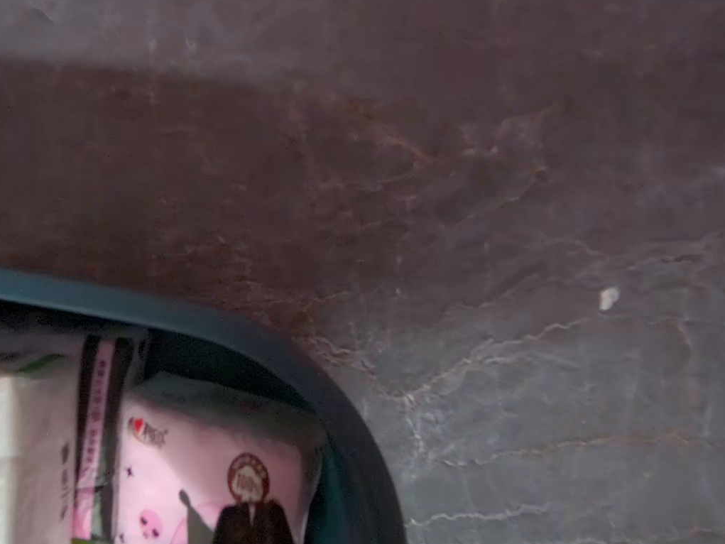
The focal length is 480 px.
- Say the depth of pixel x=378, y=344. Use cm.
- 16.0 cm.
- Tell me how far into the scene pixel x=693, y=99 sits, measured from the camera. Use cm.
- 17.7 cm.
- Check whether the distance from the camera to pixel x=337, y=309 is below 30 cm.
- Yes.
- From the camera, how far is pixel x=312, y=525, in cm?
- 13.0 cm.
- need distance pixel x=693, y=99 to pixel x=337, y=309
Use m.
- 0.126 m.
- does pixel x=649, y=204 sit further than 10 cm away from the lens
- Yes.
